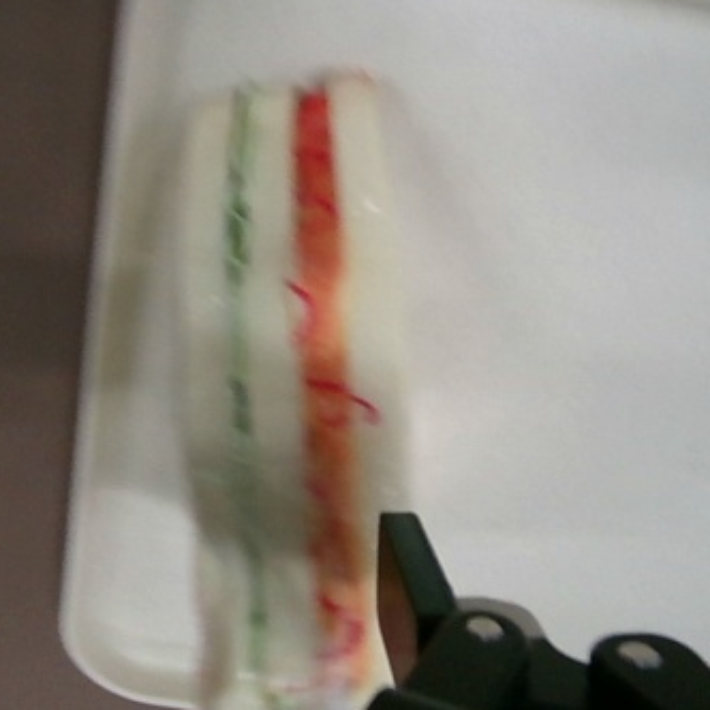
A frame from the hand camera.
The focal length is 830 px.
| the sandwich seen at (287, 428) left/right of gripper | right |
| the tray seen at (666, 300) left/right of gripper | right |
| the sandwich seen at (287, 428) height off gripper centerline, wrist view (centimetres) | 1.5 up |
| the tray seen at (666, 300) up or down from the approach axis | up |
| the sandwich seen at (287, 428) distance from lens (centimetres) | 17.9 |
